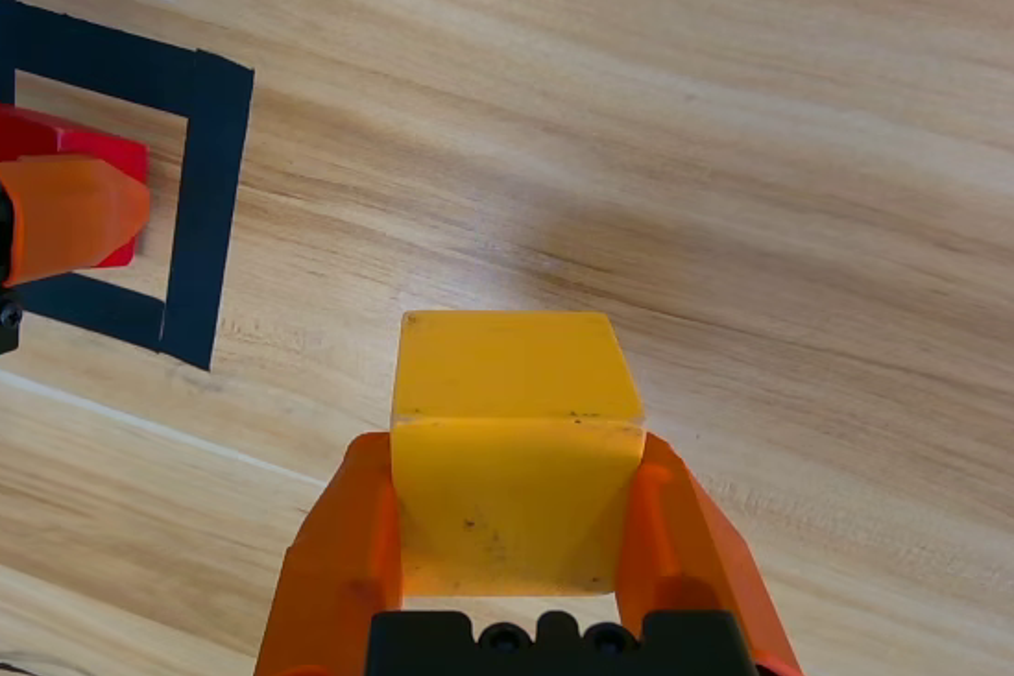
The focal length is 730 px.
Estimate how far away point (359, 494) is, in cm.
12.0
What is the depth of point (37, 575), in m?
0.31
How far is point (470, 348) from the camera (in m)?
0.13
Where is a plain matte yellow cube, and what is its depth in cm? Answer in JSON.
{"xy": [518, 409], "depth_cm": 11.9}
